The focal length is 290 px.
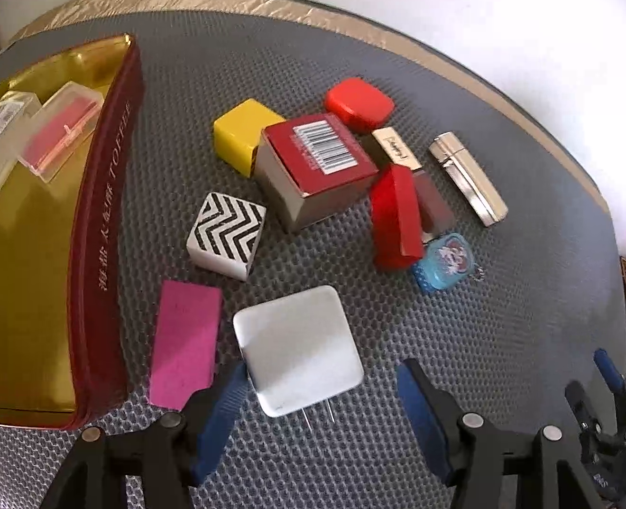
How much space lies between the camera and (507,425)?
0.608ft

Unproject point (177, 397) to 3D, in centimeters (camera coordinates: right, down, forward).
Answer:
(-6.7, 6.8, 11.9)

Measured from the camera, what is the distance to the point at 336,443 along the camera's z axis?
0.151 meters

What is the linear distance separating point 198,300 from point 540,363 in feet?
1.025

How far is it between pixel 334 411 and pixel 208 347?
3.38 inches

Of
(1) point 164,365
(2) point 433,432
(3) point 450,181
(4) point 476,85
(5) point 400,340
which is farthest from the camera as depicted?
(4) point 476,85

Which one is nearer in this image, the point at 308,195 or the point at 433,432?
the point at 433,432

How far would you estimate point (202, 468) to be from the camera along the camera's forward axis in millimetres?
57

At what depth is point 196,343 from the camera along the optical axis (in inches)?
5.05

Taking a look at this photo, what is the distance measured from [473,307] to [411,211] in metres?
0.103

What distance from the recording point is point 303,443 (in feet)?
0.482

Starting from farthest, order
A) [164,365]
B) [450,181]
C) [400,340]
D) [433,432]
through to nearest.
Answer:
[450,181] > [400,340] > [164,365] > [433,432]

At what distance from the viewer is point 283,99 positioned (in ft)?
0.687

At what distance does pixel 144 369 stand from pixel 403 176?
0.639 ft

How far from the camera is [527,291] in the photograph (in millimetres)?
229

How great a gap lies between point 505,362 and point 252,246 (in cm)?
22.9

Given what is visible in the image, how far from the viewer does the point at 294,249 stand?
0.178 metres

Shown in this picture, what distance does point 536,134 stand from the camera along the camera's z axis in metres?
0.336

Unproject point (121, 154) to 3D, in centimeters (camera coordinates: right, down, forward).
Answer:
(-12.5, -6.9, 15.3)

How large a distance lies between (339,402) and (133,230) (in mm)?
165

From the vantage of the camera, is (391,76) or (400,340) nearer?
(400,340)

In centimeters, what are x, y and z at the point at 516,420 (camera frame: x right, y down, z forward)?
(19.3, 15.2, 19.0)

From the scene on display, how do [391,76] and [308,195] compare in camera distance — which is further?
[391,76]
